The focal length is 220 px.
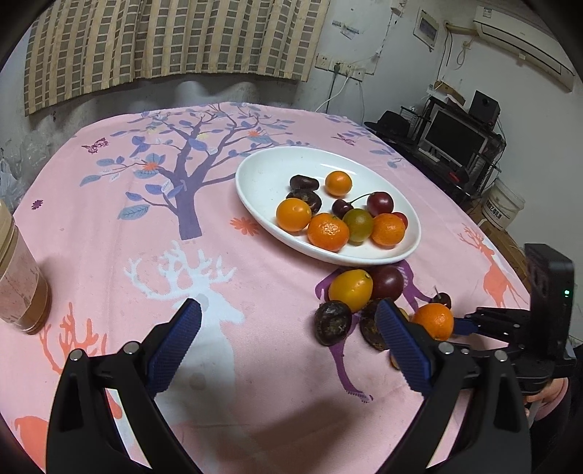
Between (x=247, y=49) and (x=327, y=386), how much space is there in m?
1.151

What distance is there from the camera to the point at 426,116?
47.96 inches

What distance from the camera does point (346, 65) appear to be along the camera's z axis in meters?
0.961

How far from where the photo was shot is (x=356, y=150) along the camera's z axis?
0.511 metres

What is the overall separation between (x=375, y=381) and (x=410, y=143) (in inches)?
52.49

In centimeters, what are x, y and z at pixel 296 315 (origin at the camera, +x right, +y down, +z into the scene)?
(0.7, 6.4, 18.6)

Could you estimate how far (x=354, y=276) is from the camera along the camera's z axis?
0.601ft

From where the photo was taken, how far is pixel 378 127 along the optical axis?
115.4 centimetres

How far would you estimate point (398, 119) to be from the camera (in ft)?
3.515

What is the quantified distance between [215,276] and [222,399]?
0.349ft

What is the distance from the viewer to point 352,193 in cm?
34.1

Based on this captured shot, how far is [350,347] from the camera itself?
17.3 cm

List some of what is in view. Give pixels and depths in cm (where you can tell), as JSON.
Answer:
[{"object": "mandarin", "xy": [434, 321], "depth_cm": 15.9}, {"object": "jar", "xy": [18, 277]}, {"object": "white bucket", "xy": [505, 208]}, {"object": "monitor desk", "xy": [456, 142], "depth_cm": 108.0}, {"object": "white plate", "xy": [262, 182], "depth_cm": 30.2}]

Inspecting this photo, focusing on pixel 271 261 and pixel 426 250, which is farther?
pixel 426 250

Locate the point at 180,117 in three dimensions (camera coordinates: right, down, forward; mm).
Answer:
(-267, -302, 448)

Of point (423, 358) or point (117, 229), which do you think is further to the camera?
point (117, 229)

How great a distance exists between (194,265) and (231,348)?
8.6 centimetres
